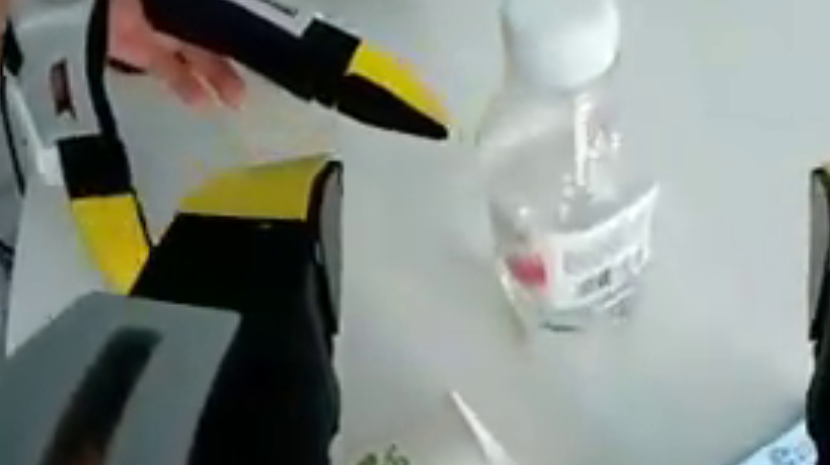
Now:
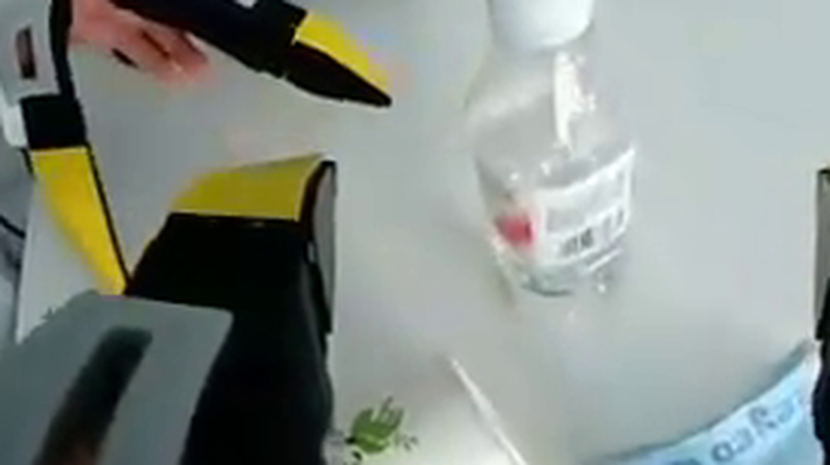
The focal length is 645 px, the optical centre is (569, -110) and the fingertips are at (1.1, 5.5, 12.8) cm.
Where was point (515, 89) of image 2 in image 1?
[530, 120]
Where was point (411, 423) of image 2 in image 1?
out of view
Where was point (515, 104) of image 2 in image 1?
[529, 134]
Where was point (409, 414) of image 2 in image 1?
[415, 463]
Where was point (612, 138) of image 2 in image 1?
[632, 177]
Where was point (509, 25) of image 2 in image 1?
[530, 61]
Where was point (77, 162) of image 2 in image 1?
[122, 210]
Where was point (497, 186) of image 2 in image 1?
[509, 227]
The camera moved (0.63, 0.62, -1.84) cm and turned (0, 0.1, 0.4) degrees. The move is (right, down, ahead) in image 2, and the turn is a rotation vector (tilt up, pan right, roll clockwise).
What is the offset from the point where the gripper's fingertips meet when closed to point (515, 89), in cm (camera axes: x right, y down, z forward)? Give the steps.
Match in image 1: (530, 120)
Lens distortion: too large to triangulate
Estimated depth: about 19.4 cm
Right of the camera: about -1.7 cm
Down from the camera: about 6.2 cm
From the fingertips = (right, down, depth) - fingertips = (-1.7, 6.2, 19.4) - (1.1, 5.5, 12.8) = (-2.8, 0.7, 6.6) cm
Would closing now pinch that exact spot? no
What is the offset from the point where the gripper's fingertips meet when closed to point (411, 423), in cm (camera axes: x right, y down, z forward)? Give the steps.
Match in image 1: out of view, so can't triangulate
Estimated depth: about 15.0 cm
Right of the camera: about -5.1 cm
Down from the camera: about 17.3 cm
From the fingertips = (right, down, depth) - fingertips = (-5.1, 17.3, 15.0) - (1.1, 5.5, 12.8) = (-6.2, 11.8, 2.2) cm
Would closing now pinch that exact spot? no
